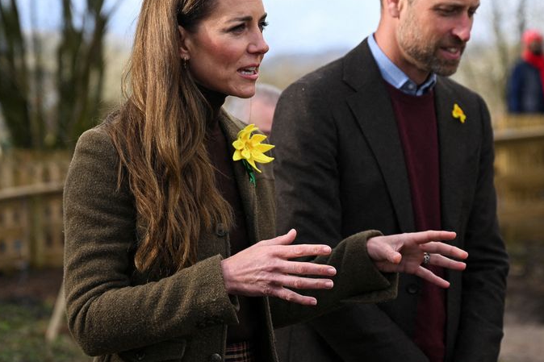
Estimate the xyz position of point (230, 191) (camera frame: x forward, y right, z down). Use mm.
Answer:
(2439, -100, 25)

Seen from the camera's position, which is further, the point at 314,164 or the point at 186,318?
the point at 314,164

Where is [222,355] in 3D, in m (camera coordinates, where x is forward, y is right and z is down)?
(2.23, -0.11, 0.39)

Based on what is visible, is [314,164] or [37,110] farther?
[37,110]

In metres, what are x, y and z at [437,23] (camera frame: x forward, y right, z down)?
(3.03, 0.50, -0.48)

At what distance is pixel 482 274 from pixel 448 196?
0.30 meters

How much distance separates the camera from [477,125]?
10.9 feet

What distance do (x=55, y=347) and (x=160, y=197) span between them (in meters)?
5.43

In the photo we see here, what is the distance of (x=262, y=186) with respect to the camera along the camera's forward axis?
8.44ft

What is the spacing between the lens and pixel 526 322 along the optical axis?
934 centimetres

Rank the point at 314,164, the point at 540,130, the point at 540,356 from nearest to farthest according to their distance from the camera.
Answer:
the point at 314,164 < the point at 540,356 < the point at 540,130

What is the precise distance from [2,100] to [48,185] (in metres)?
3.74

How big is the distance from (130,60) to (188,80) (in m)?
0.15

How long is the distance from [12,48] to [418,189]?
13.5 metres

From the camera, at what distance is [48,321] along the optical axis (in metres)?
8.92

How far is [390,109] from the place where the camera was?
314cm

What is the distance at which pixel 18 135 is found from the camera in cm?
1611

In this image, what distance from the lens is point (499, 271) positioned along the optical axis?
10.7 ft

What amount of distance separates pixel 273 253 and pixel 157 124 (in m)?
0.43

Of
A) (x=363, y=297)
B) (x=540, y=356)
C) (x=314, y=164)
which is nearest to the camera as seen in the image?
(x=363, y=297)

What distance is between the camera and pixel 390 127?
3111mm

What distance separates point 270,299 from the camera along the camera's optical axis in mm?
2542
